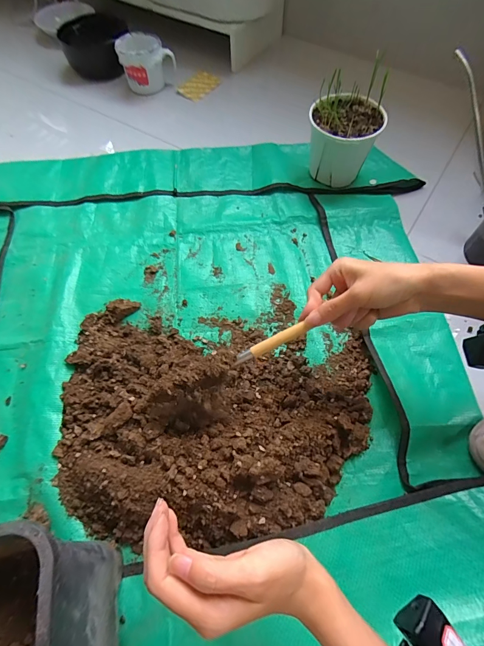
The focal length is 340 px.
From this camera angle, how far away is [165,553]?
225mm

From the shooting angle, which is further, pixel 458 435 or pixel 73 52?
pixel 73 52

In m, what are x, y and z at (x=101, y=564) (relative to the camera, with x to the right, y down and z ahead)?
(-0.118, 0.204, 0.286)

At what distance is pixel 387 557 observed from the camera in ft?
1.11

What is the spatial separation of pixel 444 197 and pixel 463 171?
0.09m

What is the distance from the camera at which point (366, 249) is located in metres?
0.53

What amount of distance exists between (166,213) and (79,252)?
150mm

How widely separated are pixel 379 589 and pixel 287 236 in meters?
0.45

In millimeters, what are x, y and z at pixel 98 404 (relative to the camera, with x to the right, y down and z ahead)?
(-171, 97, 404)

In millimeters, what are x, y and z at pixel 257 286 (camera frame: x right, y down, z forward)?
(23, -53, 498)

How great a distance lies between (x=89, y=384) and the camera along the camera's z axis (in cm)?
42.1

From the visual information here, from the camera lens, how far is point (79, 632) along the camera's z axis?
0.741ft

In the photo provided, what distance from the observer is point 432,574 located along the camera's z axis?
325 millimetres

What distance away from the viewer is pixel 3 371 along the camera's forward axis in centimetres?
44.0

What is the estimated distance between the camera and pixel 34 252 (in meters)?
0.52

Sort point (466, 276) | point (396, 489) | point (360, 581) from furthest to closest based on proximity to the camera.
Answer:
point (396, 489), point (360, 581), point (466, 276)

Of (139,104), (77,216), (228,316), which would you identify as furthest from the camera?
(139,104)

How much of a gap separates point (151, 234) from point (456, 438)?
50.2cm

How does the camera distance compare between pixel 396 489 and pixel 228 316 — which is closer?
pixel 396 489

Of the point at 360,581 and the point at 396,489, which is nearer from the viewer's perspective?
the point at 360,581

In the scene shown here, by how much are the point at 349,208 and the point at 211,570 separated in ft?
1.70

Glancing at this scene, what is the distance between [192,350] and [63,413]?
0.565 ft

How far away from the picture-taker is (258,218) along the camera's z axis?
1.816 ft
